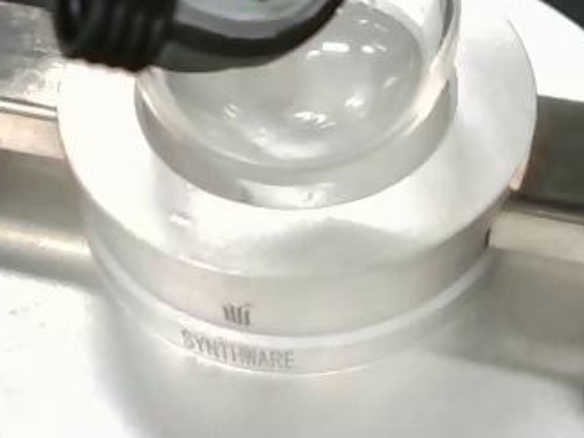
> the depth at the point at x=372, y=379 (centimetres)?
17.9 cm.
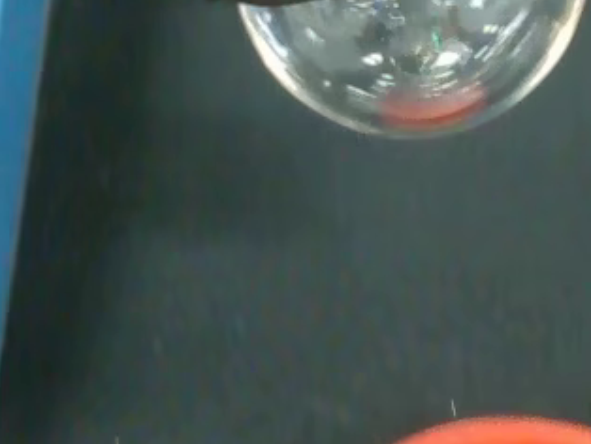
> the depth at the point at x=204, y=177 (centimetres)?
34.5 cm.
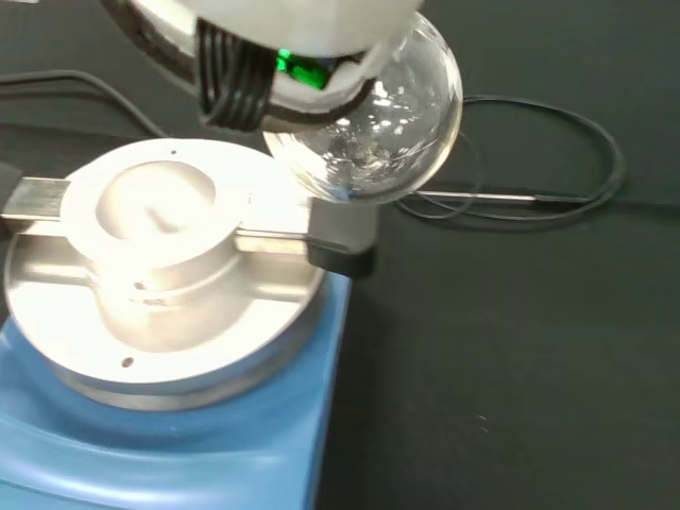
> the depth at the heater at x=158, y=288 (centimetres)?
26.9 cm.
